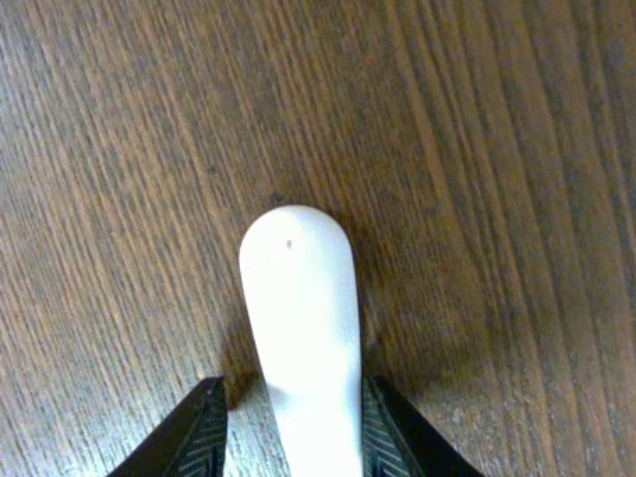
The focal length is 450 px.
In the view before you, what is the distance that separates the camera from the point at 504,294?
9.4 cm

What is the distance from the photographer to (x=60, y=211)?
0.093m

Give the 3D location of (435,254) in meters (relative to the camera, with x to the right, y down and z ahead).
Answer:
(0.024, 0.003, 0.093)

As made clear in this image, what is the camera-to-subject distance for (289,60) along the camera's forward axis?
8.8 cm

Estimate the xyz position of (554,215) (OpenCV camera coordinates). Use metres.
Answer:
(0.047, -0.005, 0.092)

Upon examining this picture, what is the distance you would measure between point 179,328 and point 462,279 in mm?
60

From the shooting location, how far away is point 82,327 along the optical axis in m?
0.097

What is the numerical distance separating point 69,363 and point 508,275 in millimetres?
97

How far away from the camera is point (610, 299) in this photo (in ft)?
0.310

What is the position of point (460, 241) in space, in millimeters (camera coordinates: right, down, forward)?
(29, 1, 93)

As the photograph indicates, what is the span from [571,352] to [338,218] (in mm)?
56

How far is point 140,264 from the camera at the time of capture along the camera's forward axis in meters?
0.094

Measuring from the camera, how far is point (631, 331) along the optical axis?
96mm

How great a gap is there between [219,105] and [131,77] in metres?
0.019

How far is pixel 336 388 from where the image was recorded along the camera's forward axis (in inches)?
3.56

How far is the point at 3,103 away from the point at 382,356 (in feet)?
0.311

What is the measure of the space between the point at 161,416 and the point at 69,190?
53 millimetres

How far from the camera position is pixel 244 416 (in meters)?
0.099
